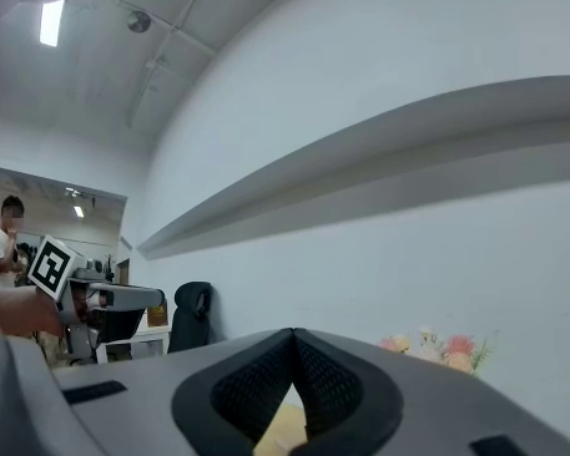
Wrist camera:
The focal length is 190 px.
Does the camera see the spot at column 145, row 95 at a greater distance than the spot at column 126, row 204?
no
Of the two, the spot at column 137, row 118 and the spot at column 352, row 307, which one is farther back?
the spot at column 137, row 118
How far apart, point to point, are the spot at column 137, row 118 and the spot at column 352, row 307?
approximately 10.1 feet
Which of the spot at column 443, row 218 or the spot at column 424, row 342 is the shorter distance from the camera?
the spot at column 424, row 342
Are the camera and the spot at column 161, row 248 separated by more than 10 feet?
no
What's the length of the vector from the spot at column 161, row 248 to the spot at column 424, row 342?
approximately 6.6 feet
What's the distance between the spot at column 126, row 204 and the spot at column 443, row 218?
approximately 9.6 feet
